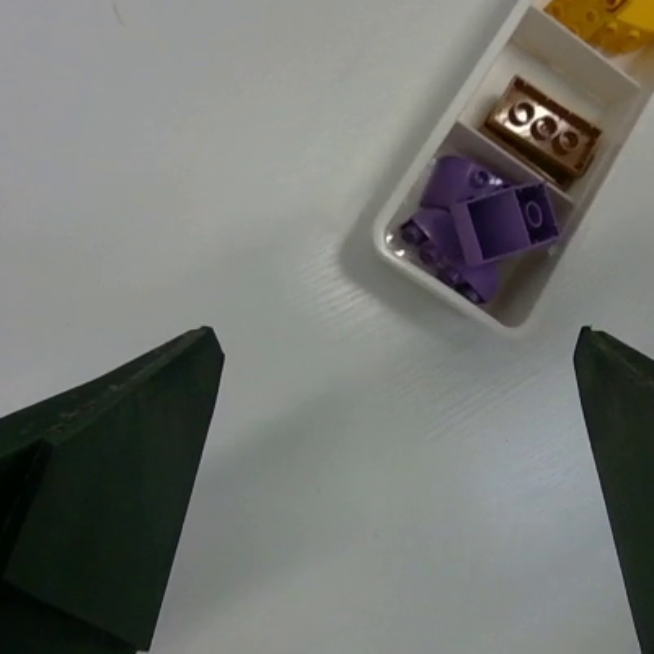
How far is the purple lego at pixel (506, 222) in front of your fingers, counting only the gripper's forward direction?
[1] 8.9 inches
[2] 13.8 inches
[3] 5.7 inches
[3]
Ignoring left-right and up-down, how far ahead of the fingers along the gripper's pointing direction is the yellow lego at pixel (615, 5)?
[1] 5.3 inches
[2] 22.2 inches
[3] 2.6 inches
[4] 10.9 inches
[4]
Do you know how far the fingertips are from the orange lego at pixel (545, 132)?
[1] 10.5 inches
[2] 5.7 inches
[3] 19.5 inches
[1]
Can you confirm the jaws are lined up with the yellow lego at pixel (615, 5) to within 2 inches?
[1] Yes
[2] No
[2]
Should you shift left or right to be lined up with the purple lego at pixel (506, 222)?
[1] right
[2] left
[1]
